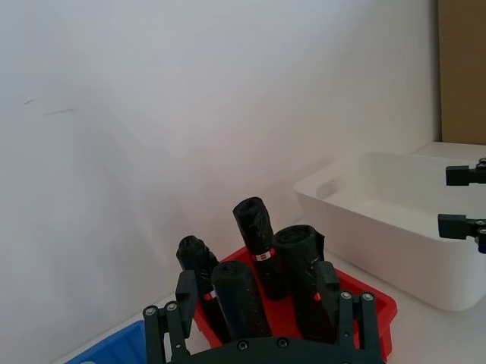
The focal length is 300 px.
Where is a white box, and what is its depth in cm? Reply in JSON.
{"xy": [375, 204], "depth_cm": 60.8}
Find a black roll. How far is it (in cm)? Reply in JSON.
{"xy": [250, 212], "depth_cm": 39.4}
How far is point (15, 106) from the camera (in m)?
0.389
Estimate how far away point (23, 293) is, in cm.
42.7
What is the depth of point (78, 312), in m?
0.467
